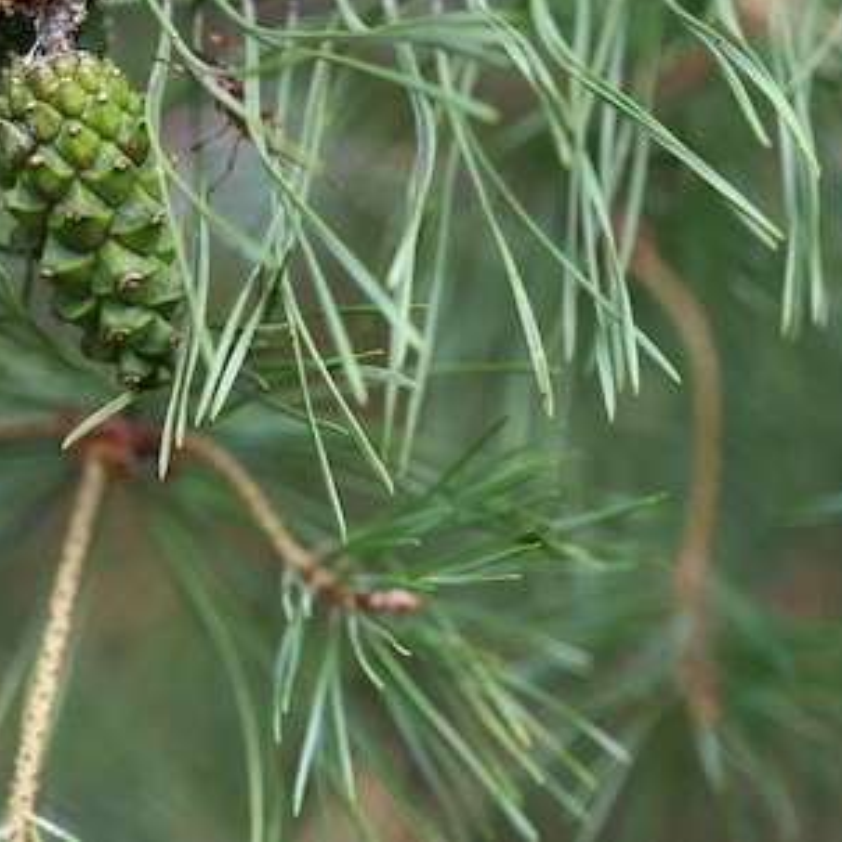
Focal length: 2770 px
Depth to the green pine cone @ [90, 204], please. Measure in meters. Around 0.324m
The brown twig @ [698, 480] is how far from the green pine cone @ [90, 204] in meters? Around 0.164m
Compute the depth of the brown twig @ [698, 480] in camera coordinates. Measure in meters. Around 0.447m
